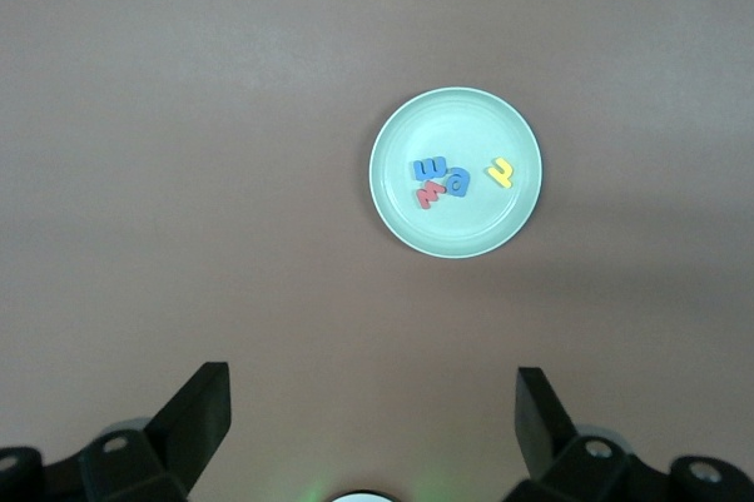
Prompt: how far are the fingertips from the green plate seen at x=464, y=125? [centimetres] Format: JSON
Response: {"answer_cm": 44.5}

